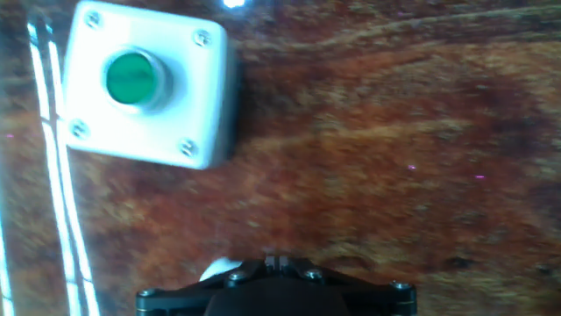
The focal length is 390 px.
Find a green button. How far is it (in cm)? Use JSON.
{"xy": [131, 74], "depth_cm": 17.8}
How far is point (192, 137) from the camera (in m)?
0.190
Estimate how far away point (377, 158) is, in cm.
26.2
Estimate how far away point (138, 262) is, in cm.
26.4
